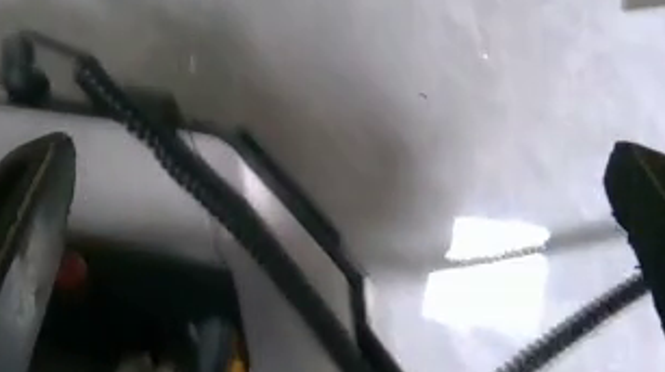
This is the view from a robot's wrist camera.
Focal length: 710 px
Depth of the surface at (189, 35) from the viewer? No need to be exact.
715 millimeters.
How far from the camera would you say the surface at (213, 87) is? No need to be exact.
723 millimeters.
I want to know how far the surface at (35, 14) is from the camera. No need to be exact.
720 millimeters.
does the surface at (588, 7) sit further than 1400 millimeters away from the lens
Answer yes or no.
No.
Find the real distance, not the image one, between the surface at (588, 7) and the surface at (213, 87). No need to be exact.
378 millimeters.
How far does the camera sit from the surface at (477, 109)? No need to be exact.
720 millimeters.
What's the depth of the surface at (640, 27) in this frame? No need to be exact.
700 millimeters.
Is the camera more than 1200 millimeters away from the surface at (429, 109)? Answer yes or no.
No.
